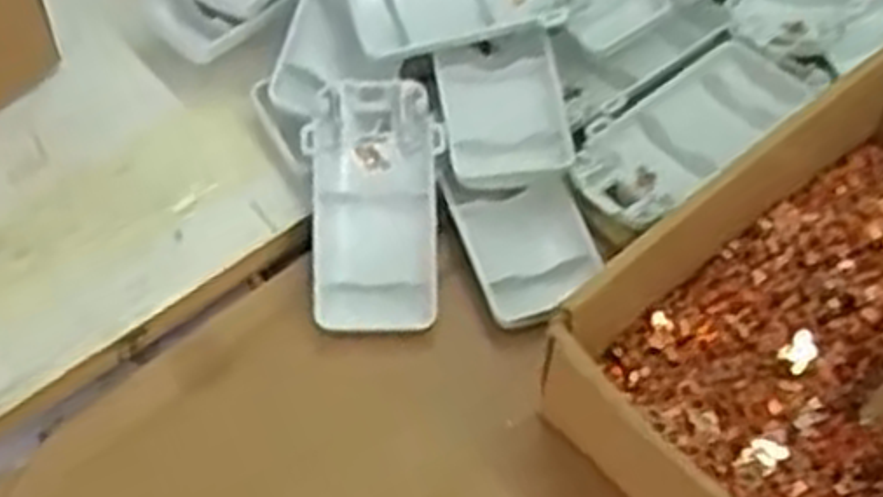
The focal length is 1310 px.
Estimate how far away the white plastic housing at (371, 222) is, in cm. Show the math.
Endpoints: (370, 80), (375, 334)
Real size ≈ 9.8 cm
Size in pixels = √((375 - 370)² + (334 - 80)²) = 254 px
Depth = focal length × real size / size in pixels = 1310 × 9.8 / 254 = 50.5 cm
